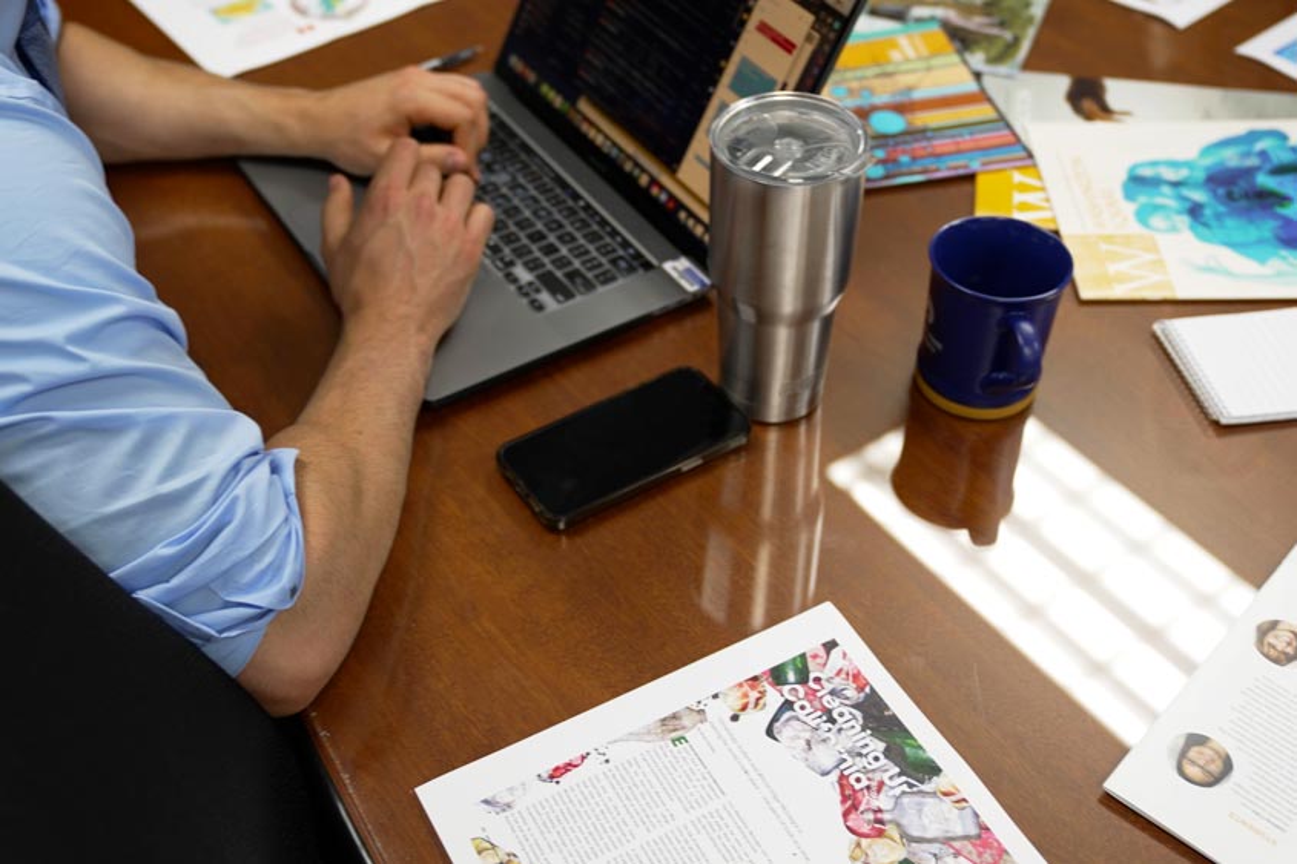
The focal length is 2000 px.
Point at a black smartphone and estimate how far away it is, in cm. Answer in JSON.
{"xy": [622, 447], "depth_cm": 128.0}
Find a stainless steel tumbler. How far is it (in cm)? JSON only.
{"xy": [782, 243], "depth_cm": 120.0}
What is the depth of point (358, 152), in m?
1.516
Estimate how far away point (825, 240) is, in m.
1.201
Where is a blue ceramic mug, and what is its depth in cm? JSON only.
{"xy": [989, 313], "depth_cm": 123.1}
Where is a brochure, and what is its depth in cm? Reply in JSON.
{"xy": [920, 106], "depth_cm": 153.8}
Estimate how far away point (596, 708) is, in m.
1.157
